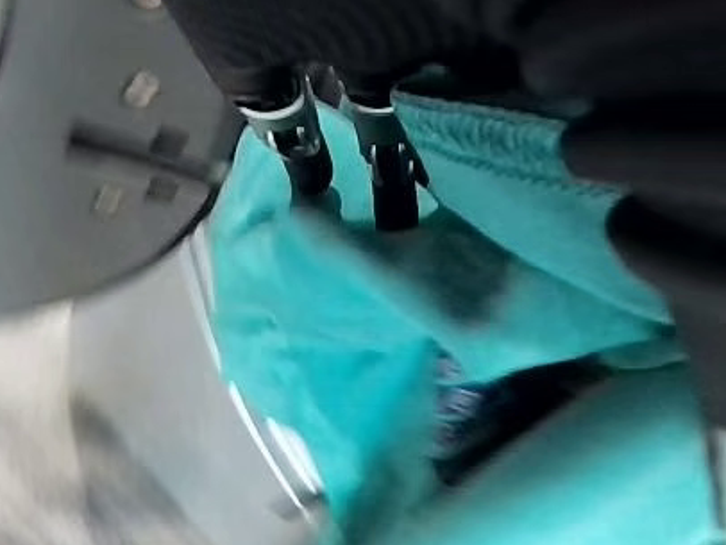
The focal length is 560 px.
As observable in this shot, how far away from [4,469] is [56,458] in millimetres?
30

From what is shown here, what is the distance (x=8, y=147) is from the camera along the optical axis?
19.2cm

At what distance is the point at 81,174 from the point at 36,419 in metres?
0.296

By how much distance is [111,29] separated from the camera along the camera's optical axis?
170mm

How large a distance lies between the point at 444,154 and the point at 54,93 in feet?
0.434

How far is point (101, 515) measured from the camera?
415 mm

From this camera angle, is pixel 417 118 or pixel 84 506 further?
pixel 84 506

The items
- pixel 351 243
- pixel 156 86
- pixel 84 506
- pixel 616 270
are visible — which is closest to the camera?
pixel 616 270

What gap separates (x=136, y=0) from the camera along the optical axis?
165 mm

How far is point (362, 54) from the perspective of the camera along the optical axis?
90 millimetres

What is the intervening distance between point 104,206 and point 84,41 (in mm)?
63

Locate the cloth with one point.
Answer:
(399,374)

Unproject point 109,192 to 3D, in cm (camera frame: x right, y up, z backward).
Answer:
(-8.7, 2.8, -21.2)

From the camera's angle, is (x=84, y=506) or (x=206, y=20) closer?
(x=206, y=20)

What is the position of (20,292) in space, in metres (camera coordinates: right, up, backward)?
(-0.133, -0.008, -0.241)

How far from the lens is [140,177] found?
0.689ft

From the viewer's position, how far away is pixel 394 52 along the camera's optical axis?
8.7cm

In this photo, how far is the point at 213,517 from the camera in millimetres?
346
